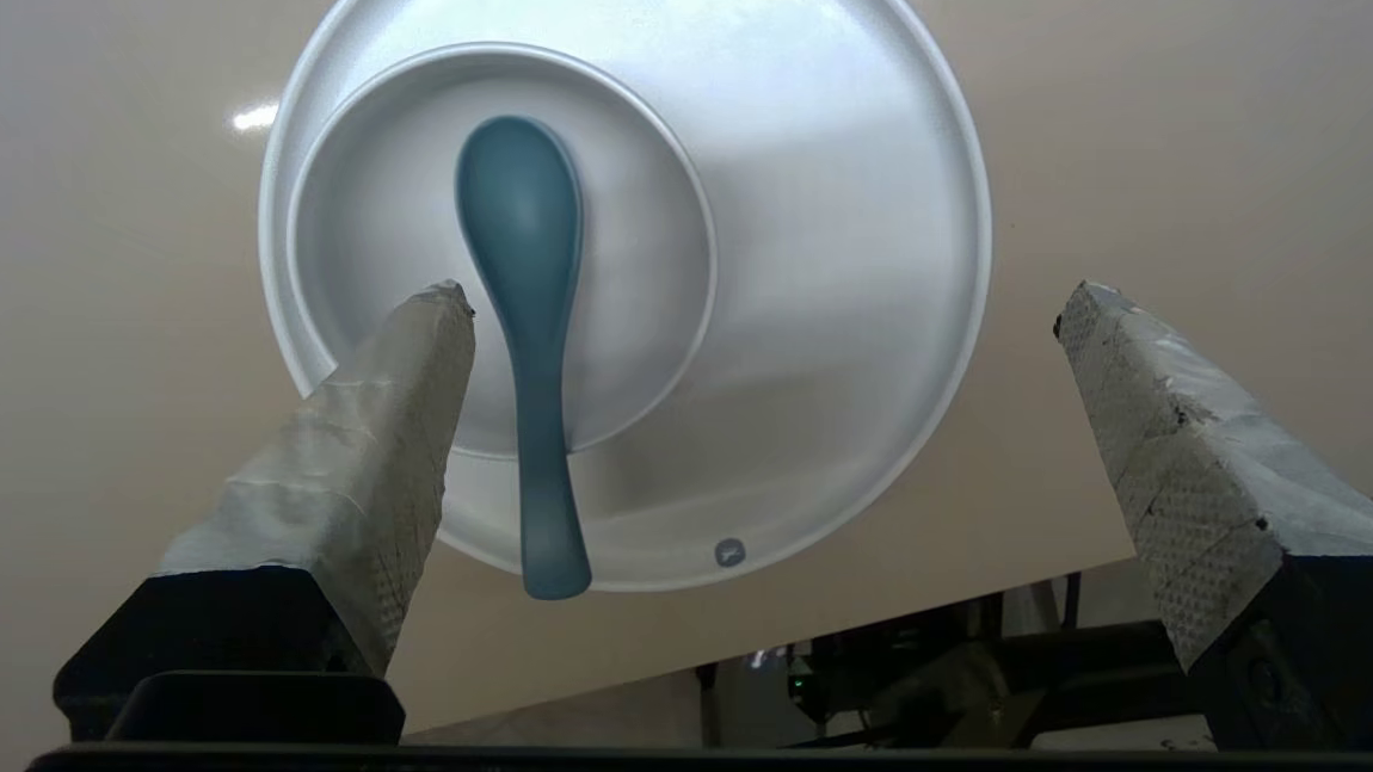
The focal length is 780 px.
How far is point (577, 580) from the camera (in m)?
0.217
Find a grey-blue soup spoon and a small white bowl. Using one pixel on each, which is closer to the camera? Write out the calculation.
Grey-blue soup spoon: pixel (527, 306), depth ≈ 24.9 cm
Small white bowl: pixel (629, 270), depth ≈ 27.5 cm
Depths: 24.9 < 27.5
Closer to the camera: grey-blue soup spoon
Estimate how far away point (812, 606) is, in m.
0.330
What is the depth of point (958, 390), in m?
0.308
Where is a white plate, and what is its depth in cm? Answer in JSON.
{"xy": [842, 212], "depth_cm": 28.0}
